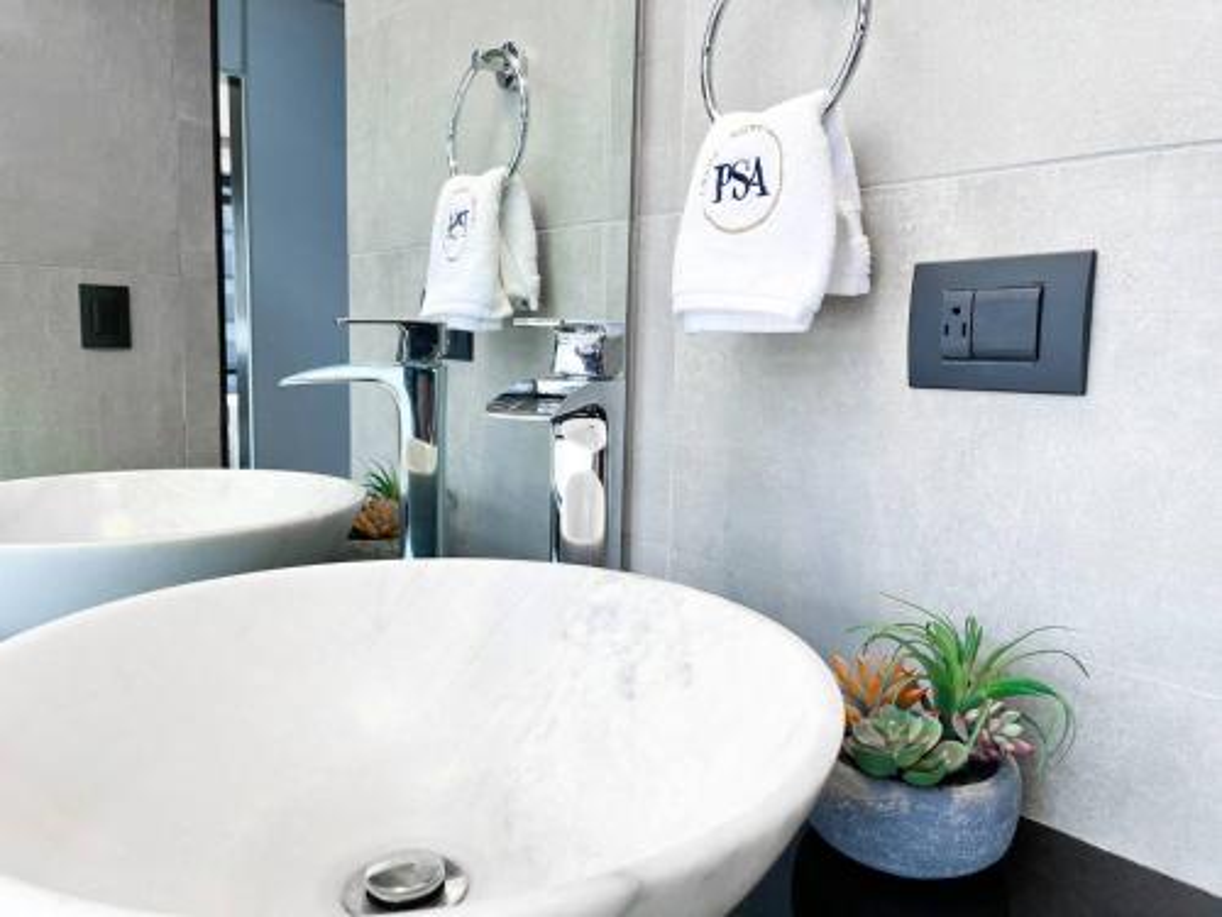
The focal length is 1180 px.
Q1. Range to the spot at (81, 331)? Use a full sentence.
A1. The range from the camera to the spot at (81, 331) is 91.3 cm.

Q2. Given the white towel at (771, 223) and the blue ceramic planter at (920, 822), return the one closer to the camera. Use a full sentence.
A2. For the white towel at (771, 223) versus the blue ceramic planter at (920, 822), closer to the camera is the blue ceramic planter.

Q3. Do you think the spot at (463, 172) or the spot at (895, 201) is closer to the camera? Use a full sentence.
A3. Between the spot at (463, 172) and the spot at (895, 201), the lens is nearest to the spot at (895, 201).

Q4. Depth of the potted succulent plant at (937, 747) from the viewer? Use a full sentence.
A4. Relative to the camera, the potted succulent plant at (937, 747) sits at a depth of 71.1 cm.

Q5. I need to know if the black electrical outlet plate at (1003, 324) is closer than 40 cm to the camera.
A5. no

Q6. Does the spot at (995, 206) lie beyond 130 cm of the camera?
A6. no

